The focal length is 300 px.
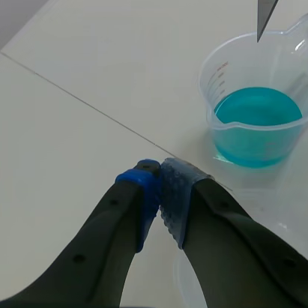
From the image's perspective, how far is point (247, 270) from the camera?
62 mm

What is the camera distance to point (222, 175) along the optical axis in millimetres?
287

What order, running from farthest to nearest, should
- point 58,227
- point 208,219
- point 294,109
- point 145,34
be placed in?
1. point 145,34
2. point 58,227
3. point 294,109
4. point 208,219

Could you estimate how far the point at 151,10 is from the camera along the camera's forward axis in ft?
1.349

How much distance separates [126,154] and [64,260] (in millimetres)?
266

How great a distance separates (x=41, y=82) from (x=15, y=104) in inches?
1.84

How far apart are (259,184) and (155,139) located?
0.114 metres

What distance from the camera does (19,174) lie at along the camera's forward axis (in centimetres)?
34.1

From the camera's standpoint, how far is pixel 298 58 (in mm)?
255

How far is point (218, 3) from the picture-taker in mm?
388

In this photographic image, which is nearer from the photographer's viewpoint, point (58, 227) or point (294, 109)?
point (294, 109)

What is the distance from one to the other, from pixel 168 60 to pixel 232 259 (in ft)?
1.076

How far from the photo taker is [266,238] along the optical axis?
65 millimetres

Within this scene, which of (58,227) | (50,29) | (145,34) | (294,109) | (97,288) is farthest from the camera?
(50,29)

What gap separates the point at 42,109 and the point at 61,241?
18.0cm

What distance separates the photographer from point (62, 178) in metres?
0.325

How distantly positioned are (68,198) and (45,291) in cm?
27.4

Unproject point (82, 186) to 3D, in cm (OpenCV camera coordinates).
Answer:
(-7.8, 3.5, 31.5)

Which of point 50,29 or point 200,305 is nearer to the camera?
point 200,305

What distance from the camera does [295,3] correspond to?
360mm

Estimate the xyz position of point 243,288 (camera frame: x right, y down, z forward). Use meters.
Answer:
(0.019, 0.029, 0.063)

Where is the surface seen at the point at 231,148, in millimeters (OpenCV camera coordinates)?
(66, -4, 260)
